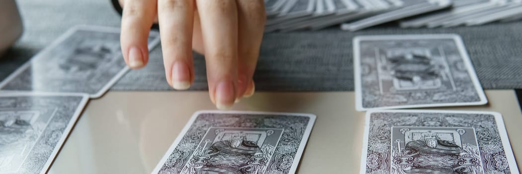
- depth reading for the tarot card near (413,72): 18.2 inches
